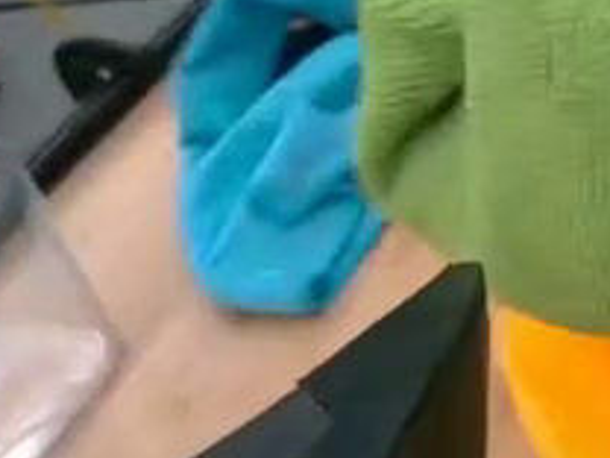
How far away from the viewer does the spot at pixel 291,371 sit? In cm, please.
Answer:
Approximately 41.8 cm
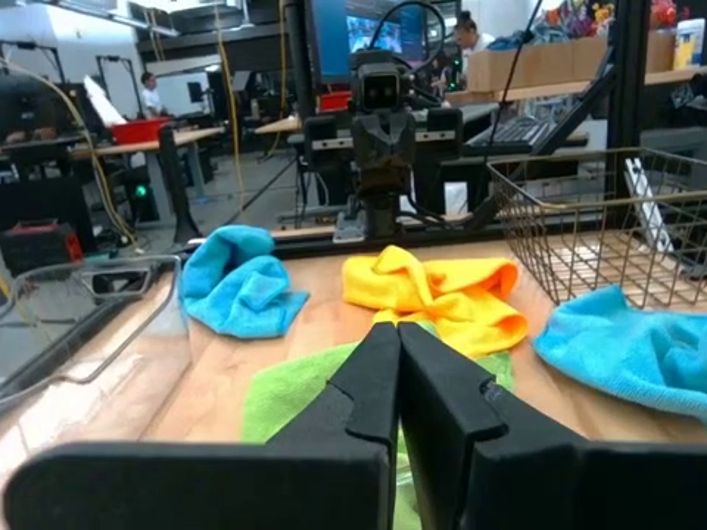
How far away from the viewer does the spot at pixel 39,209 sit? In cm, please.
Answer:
Approximately 376.9 cm
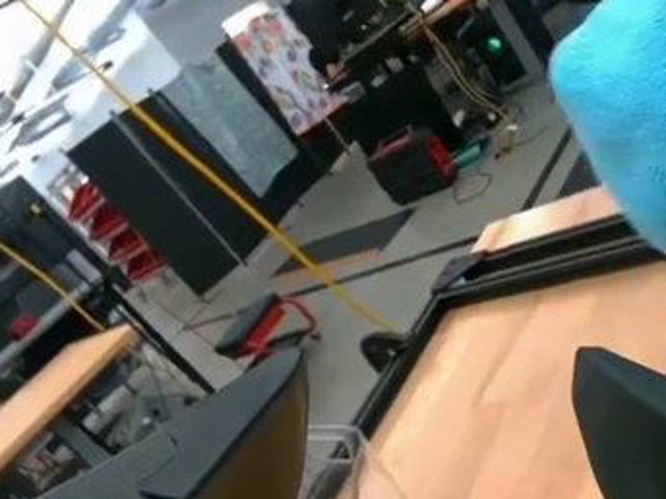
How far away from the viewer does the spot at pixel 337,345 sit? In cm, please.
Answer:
Approximately 292.1 cm
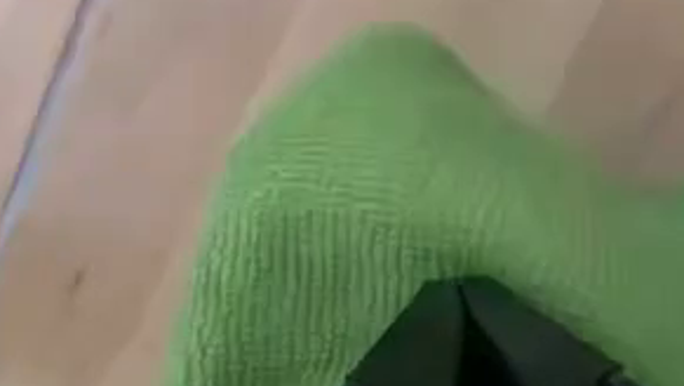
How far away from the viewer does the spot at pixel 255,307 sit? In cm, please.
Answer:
Approximately 12.1 cm
